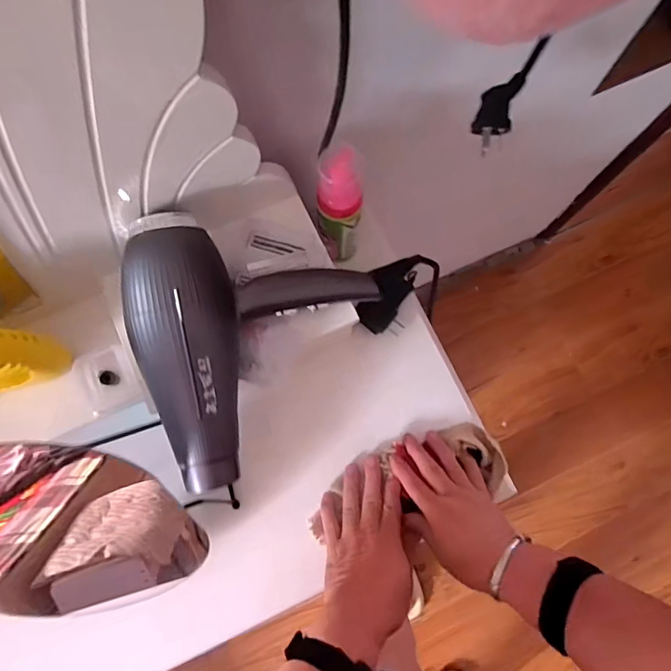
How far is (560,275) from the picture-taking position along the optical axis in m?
1.117

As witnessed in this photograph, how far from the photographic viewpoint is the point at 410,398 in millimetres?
532

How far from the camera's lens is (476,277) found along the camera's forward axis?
1.140 metres

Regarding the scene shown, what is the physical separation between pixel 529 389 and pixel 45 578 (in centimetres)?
123.4

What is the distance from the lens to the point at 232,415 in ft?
1.195

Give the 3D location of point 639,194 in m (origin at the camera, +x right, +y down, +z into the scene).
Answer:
(0.687, -0.318, 1.051)

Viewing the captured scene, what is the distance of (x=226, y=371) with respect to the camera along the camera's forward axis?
36.2 centimetres

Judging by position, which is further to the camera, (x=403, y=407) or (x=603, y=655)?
(x=403, y=407)

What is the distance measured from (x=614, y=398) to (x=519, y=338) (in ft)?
0.829

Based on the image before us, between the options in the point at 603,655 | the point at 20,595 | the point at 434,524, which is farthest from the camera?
the point at 20,595

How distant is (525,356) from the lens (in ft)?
3.756

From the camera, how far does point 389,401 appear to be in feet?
1.751

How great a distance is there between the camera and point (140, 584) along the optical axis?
3.625ft

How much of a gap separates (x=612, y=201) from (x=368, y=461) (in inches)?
36.78

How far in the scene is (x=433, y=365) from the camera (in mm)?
536

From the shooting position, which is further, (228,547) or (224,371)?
(228,547)

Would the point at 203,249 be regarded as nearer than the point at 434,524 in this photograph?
Yes

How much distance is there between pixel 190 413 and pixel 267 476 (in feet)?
0.662

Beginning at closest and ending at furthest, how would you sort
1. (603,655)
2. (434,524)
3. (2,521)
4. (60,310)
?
(603,655), (60,310), (434,524), (2,521)

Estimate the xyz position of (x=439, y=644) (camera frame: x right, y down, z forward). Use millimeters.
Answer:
(226, 671, 1010)

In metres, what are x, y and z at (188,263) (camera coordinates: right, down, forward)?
(-0.111, -0.055, 0.351)

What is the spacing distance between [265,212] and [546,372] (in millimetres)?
929

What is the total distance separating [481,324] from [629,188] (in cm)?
44.3
